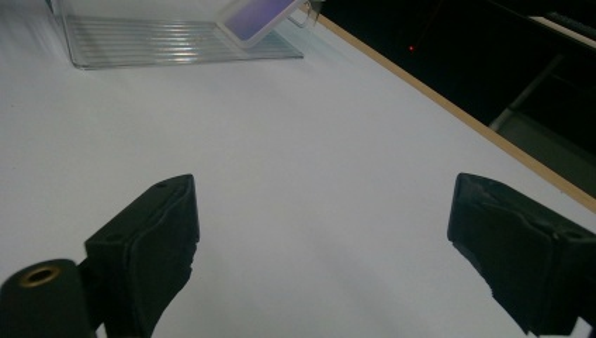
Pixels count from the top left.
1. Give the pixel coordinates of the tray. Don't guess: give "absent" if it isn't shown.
column 169, row 42
